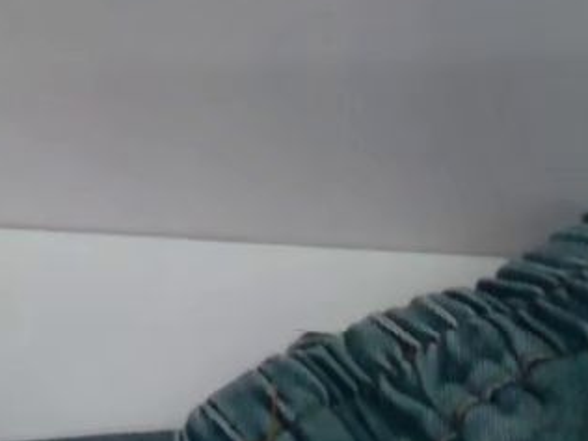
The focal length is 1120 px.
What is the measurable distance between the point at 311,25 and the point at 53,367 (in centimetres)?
14.2

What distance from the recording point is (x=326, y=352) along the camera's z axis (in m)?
0.259

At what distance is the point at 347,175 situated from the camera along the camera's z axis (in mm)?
328

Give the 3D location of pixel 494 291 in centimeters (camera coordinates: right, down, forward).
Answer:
(4.7, 1.7, 27.2)

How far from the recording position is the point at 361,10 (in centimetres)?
27.7

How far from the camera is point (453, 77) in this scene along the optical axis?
0.286 meters

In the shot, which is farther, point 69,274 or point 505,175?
point 69,274

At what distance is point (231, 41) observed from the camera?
299 millimetres

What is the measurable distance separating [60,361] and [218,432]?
0.125 metres

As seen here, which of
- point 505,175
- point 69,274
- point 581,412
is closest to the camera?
point 581,412

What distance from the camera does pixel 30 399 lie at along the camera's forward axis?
346 mm

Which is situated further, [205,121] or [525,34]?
[205,121]

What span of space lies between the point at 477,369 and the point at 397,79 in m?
0.082

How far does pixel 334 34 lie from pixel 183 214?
10.3 cm

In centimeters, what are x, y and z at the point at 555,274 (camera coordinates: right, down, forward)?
(6.1, 1.2, 27.1)

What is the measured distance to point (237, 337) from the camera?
0.343 metres

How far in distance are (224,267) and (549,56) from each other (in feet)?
0.445

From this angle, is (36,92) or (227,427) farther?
(36,92)

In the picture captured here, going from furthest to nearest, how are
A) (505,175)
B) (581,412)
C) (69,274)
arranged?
(69,274)
(505,175)
(581,412)

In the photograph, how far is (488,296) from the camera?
26.9 centimetres

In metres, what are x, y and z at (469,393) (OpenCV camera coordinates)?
(0.037, 0.036, 0.242)

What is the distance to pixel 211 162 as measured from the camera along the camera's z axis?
0.340m

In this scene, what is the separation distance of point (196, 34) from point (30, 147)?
0.089 m
